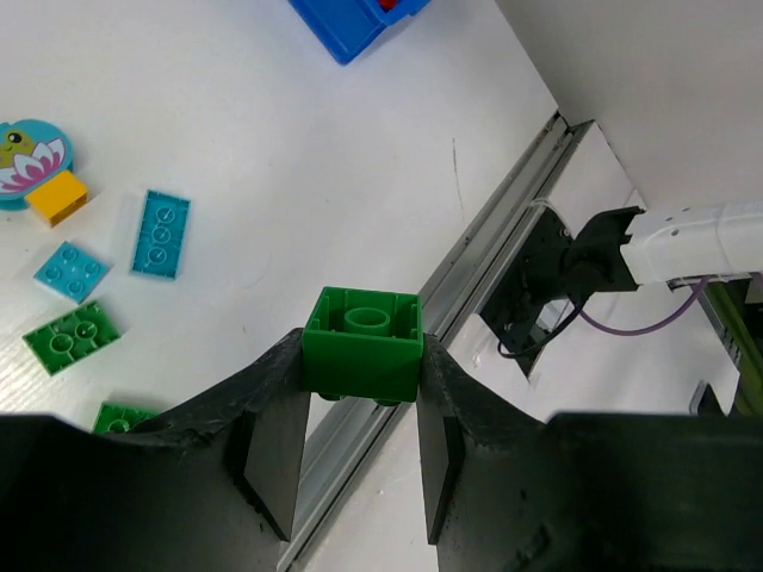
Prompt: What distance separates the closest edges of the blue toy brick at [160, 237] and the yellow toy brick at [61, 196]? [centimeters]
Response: 3.7cm

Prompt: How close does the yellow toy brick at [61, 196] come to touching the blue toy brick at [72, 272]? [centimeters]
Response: 1.5cm

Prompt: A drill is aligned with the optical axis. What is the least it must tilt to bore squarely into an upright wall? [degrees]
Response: 56°

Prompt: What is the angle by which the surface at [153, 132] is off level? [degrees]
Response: 0°

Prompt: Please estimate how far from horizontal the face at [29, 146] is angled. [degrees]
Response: 0°

